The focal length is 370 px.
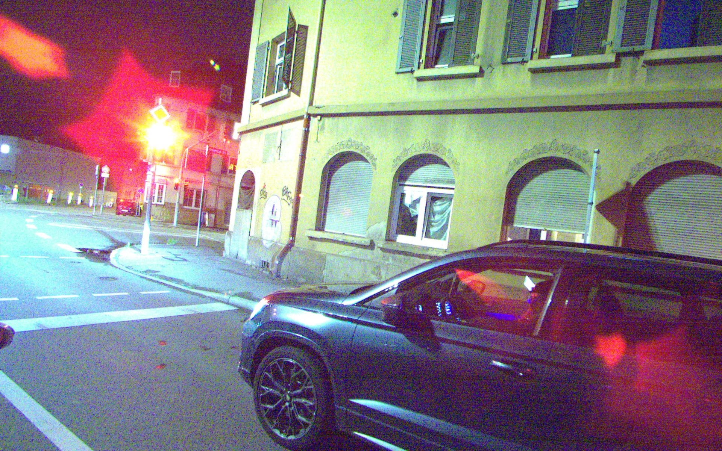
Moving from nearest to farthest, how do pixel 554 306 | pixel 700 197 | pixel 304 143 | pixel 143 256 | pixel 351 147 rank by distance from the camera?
1. pixel 554 306
2. pixel 700 197
3. pixel 351 147
4. pixel 304 143
5. pixel 143 256

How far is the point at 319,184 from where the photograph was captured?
8527 mm

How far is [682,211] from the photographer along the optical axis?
5.70 m

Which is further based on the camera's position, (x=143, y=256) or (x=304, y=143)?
(x=143, y=256)

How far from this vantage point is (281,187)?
31.5 feet

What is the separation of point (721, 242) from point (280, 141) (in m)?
9.00

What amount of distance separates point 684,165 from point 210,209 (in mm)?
31752

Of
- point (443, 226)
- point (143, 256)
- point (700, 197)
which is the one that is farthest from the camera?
point (143, 256)

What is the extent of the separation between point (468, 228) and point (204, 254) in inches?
361

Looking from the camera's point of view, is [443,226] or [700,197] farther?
[443,226]

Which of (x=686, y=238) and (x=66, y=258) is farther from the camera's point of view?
(x=66, y=258)

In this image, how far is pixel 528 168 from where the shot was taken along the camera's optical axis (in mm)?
6718

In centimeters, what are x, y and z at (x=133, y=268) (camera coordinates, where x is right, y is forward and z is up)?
(-535, 865, -74)

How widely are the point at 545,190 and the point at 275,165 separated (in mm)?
6586

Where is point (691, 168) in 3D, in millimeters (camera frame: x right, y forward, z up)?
(5043, 5688, 995)

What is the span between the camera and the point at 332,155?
8.38m

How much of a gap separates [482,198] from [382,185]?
206 centimetres

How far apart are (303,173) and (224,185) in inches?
1019

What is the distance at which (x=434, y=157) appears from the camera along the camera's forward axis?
7.52m

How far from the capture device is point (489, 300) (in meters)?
3.37

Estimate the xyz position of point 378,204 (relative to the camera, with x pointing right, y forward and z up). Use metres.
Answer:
(0.32, 7.84, 0.63)

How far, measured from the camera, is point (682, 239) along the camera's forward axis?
5.71 metres

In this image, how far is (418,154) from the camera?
743 cm
